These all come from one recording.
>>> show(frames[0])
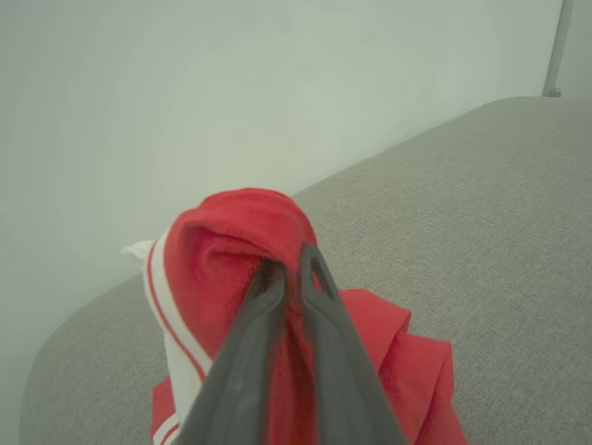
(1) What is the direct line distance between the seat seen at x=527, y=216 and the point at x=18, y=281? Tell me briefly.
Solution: 55.9 cm
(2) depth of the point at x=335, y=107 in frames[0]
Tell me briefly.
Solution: Depth: 49.3 cm.
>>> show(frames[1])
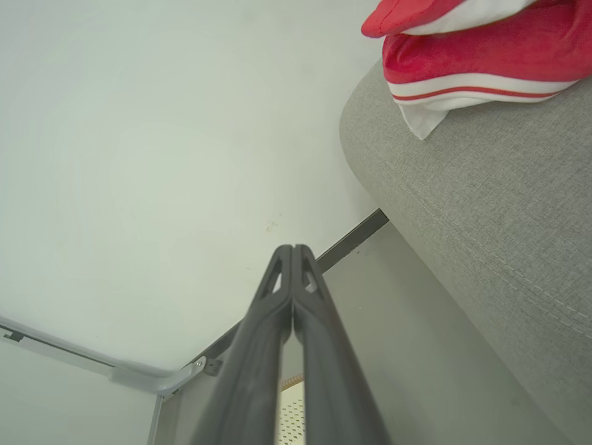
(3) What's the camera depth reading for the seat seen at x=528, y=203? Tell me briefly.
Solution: About 18.1 cm from the camera.
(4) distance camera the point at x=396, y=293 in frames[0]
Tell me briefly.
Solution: I'd say 22.3 cm.
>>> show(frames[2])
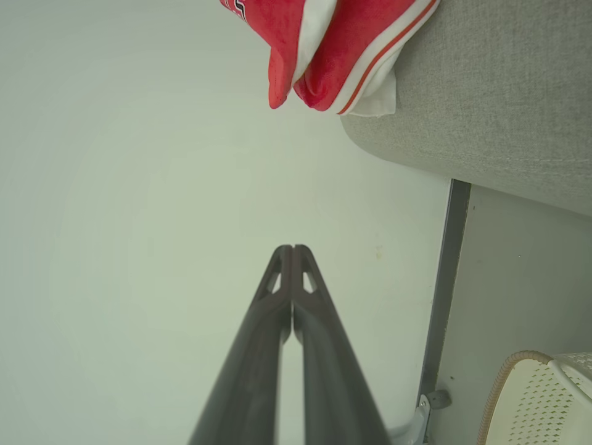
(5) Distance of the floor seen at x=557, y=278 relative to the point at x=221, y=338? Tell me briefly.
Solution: I get 69.6 cm.
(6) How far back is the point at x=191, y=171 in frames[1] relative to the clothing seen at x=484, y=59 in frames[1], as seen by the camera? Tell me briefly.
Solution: Depth difference is 41.5 cm.
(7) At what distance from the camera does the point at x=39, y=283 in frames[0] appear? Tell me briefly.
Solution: It's roughly 37.2 cm from the lens.
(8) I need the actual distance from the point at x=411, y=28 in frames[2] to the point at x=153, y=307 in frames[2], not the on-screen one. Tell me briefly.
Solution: Best guess: 70.2 cm.
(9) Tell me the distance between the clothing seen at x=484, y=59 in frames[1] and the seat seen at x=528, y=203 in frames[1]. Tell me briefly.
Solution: ~9.7 cm
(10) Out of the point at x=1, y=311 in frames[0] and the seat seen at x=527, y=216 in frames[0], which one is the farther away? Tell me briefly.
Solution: The point at x=1, y=311 in frames[0] sits farther back.
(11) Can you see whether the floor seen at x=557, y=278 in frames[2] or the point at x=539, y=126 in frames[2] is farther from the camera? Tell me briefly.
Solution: The floor seen at x=557, y=278 in frames[2] is more distant.
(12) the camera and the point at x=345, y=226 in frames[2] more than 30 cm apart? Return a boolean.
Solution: true
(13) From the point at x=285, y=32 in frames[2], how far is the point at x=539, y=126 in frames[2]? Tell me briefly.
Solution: The distance is about 15.4 cm.
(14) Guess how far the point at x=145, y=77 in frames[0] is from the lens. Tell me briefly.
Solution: Roughly 35.2 cm.
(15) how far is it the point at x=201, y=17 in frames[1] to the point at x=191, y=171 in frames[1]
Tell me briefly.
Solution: Somewhere around 25.5 cm.
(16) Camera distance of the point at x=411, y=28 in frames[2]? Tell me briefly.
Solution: The depth is 19.3 cm.
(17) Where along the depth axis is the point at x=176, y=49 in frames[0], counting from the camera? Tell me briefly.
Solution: Looks like 35.7 cm.
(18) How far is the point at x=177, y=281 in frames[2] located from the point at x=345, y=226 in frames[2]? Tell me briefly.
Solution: 39.4 cm
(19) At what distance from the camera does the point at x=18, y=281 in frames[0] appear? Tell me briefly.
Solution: That's 35.9 cm.
